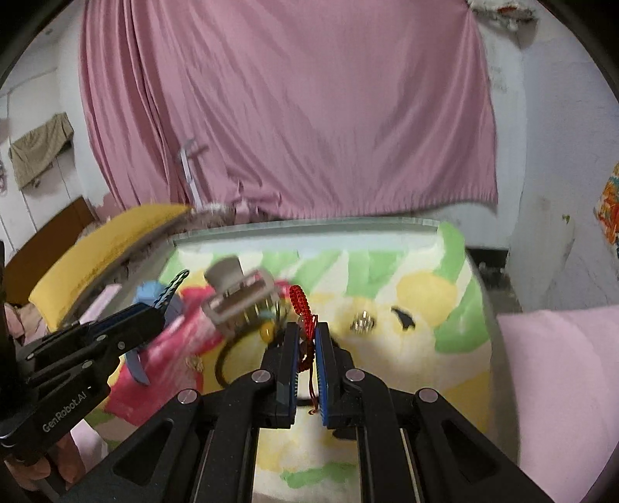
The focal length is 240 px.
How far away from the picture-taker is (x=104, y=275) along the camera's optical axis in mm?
473

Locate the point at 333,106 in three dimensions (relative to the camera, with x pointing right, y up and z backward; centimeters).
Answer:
(11.4, 68.1, -81.7)

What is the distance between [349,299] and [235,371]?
108 mm

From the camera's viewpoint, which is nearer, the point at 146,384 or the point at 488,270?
the point at 146,384

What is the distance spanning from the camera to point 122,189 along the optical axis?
4.484 feet

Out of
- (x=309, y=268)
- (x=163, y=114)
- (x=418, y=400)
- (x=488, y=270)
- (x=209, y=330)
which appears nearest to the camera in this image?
(x=418, y=400)

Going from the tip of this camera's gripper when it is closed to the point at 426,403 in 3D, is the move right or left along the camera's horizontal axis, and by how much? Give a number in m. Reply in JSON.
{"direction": "right", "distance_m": 0.038}

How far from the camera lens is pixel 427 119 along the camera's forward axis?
0.735 metres

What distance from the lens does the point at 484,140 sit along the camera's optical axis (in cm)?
68.4

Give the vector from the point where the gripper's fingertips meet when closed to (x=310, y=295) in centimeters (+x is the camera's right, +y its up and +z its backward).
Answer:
(0.3, 1.4, -7.9)

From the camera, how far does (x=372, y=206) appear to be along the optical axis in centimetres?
107.6

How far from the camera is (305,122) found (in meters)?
0.896

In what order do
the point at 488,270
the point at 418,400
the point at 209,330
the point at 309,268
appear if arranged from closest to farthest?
1. the point at 418,400
2. the point at 209,330
3. the point at 309,268
4. the point at 488,270

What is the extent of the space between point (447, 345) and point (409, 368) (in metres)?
0.033

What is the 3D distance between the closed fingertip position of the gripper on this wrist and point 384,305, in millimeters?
83

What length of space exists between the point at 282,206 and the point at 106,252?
2.835 feet

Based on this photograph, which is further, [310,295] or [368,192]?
[368,192]

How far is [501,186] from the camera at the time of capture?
0.798 metres

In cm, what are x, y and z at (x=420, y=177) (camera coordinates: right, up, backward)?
(50.5, 40.8, -90.3)

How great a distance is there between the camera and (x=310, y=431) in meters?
0.116

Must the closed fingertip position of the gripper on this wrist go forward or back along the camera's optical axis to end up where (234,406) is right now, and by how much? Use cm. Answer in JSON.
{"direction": "back", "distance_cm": 6.8}

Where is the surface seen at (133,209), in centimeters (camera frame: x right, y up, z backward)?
(-65.8, 23.2, -71.2)

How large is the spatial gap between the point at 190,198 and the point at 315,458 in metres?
1.410

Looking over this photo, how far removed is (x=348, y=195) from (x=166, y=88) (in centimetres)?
116.5

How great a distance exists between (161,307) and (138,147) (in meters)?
1.556

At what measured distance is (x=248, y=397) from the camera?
2.59 inches

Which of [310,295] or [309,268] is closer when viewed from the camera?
[310,295]
